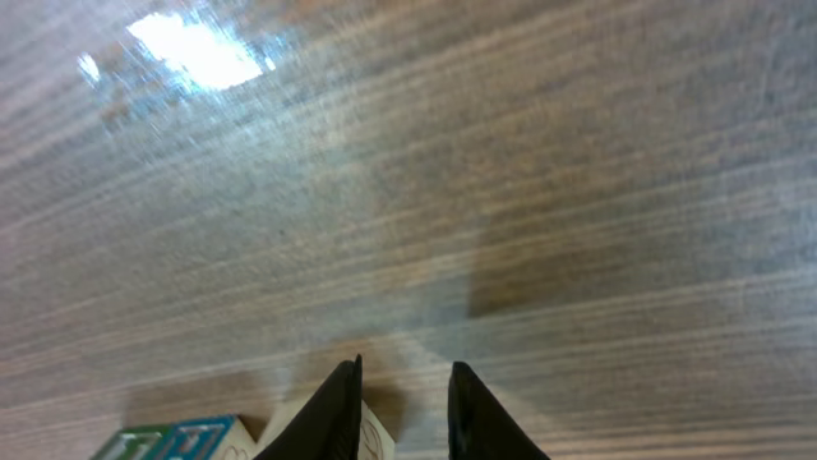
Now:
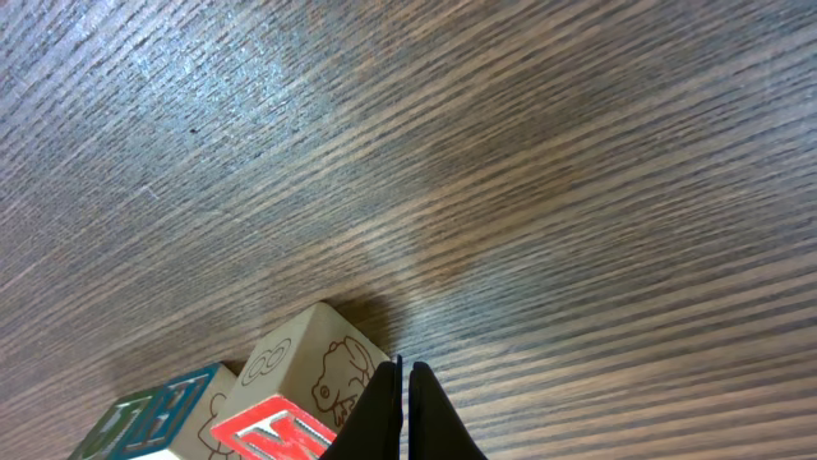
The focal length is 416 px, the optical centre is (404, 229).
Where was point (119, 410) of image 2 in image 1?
[124, 441]
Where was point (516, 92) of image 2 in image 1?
[552, 266]
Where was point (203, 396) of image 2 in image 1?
[219, 448]
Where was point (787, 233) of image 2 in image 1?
[741, 409]
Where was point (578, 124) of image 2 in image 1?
[595, 298]
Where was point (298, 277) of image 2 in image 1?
[333, 361]
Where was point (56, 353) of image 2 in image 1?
[79, 376]
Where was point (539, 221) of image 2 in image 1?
[549, 360]
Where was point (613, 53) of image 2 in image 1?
[631, 256]
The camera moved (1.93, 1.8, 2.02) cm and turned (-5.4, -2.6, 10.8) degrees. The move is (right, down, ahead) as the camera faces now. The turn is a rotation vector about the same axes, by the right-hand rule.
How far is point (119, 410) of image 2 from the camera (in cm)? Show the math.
In image 1: (124, 441)
Lens distortion: small
Without the rotation = (124, 441) rotated by (5.4, 2.6, -10.8) degrees = (200, 432)
Shift in x = 200 - 119 = 81 px
Pixels from centre = 200 - 404 = -204 px
Depth = (focal length * move right - pixels from centre * move ahead) / shift = (416 * 1.93 - (-204) * 2.02) / 81 = (802.88 - (-412.08)) / 81 = 1214.96 / 81 = 15.0 cm
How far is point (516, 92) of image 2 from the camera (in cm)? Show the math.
In image 1: (552, 266)
Lens distortion: small
Without the rotation = (552, 266) rotated by (5.4, 2.6, -10.8) degrees = (574, 197)
Shift in y = 197 - 92 = 105 px
Pixels from centre = 197 - 229 = -32 px
Depth = (focal length * move down - pixels from centre * move ahead) / shift = (416 * 1.8 - (-32) * 2.02) / 105 = (748.8 - (-64.64)) / 105 = 813.44 / 105 = 7.7 cm
